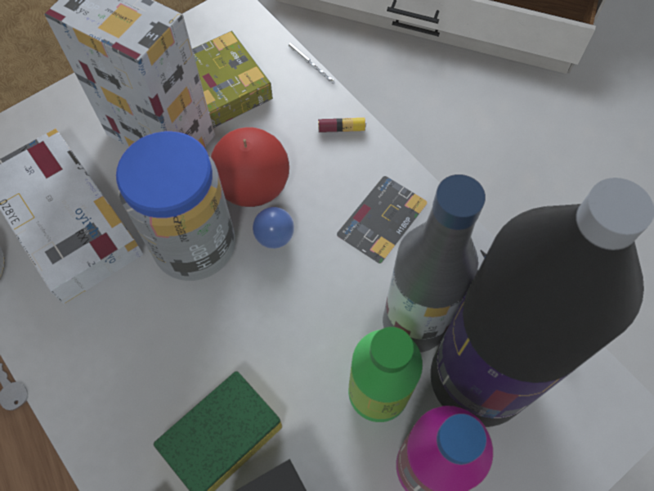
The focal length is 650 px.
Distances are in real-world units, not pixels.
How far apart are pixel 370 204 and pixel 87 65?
0.293 m

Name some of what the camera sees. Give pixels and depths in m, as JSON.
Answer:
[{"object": "bottle", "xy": [383, 374], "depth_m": 0.467}, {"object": "jar", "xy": [176, 204], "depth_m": 0.500}, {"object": "card", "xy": [382, 219], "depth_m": 0.649}]

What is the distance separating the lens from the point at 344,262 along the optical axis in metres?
0.630

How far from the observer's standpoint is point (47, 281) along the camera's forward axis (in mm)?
584

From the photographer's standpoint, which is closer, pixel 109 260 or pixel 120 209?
pixel 109 260

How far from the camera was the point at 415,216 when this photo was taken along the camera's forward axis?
0.651 metres

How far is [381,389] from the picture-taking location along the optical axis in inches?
18.75

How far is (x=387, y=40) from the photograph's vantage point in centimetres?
170.1

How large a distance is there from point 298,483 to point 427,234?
199 millimetres

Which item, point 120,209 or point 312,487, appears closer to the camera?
point 312,487

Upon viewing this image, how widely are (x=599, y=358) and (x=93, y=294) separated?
47.1 cm

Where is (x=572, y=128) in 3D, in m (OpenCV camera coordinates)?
(0.596, -0.282, 1.578)

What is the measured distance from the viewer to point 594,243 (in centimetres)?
30.9

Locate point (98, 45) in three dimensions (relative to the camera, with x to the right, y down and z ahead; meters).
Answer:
(-0.187, -0.164, 0.533)

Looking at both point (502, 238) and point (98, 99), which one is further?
point (98, 99)

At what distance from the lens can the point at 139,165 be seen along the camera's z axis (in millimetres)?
515

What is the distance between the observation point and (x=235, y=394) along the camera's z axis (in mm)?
543

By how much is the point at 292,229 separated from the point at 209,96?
180 millimetres
